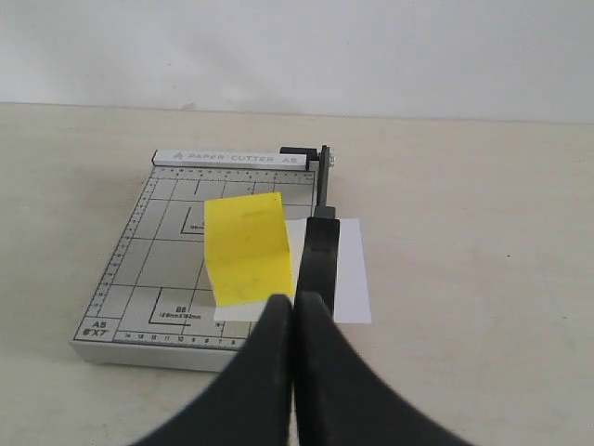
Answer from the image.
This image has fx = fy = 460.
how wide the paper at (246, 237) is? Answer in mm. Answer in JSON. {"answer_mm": 60}
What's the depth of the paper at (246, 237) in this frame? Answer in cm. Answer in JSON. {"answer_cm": 33.2}
